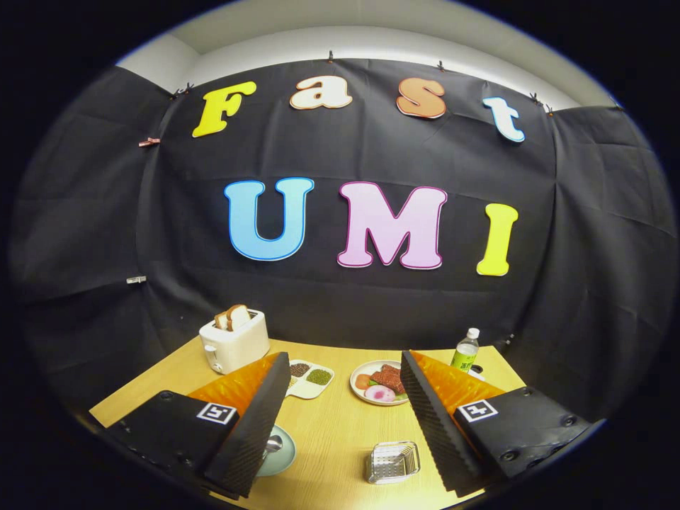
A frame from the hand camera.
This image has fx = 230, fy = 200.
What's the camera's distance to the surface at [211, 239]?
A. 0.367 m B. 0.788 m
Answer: B
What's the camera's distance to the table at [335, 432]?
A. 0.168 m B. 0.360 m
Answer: B
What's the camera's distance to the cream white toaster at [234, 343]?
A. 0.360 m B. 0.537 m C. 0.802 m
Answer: B
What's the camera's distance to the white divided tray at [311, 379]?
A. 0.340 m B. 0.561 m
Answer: B
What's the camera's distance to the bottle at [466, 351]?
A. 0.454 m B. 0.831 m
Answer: A
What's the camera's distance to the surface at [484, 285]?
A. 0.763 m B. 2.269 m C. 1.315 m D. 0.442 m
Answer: A
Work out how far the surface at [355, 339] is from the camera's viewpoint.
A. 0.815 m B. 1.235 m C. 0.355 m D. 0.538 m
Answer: A
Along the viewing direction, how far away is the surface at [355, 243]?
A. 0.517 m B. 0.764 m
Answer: B
